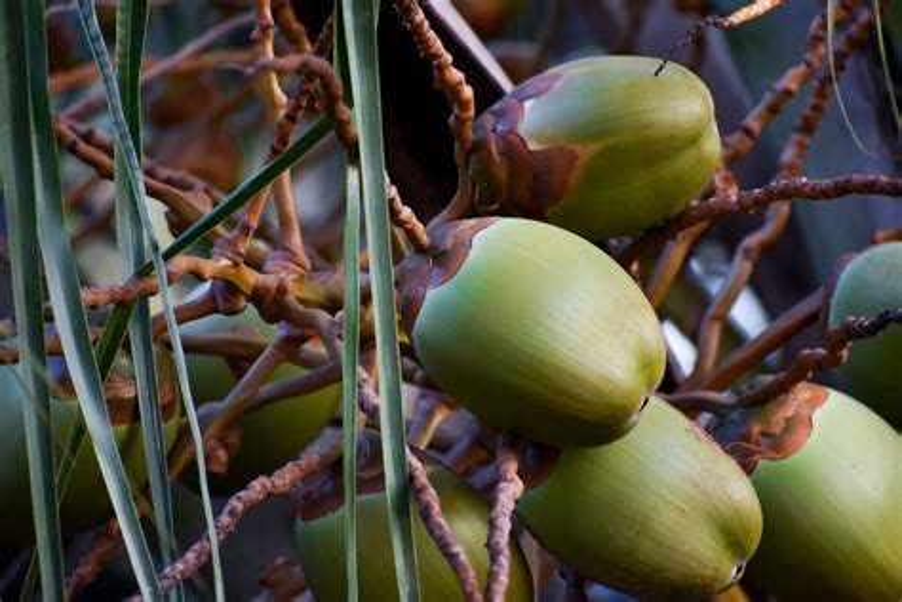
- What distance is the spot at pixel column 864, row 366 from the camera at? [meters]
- Depth: 2.278 m.
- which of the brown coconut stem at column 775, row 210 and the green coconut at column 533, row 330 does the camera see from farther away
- The brown coconut stem is farther.
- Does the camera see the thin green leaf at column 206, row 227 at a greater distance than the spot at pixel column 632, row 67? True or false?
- false
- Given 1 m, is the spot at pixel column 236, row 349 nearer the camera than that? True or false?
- false
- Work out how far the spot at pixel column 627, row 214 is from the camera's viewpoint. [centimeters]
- It's about 221.6 cm away.
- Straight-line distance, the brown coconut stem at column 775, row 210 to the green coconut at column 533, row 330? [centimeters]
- Roughly 71.0 cm.
